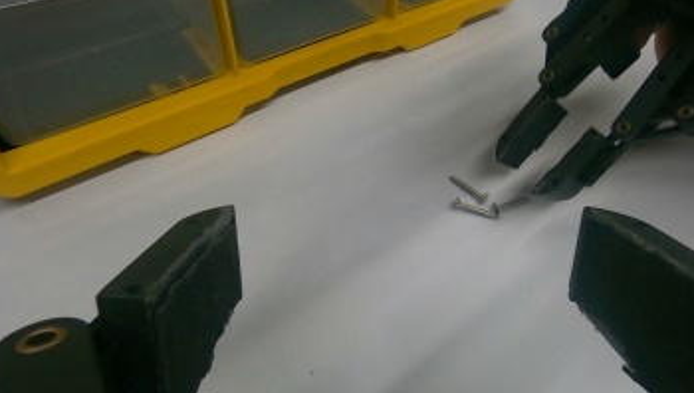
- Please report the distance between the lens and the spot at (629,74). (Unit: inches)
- 12.6 inches
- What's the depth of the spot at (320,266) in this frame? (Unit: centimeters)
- 21.0 centimeters
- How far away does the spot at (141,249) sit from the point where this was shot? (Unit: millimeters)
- 215 millimeters
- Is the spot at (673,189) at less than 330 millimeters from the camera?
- Yes
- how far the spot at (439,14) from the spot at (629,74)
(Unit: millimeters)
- 155 millimeters
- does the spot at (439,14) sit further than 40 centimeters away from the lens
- No
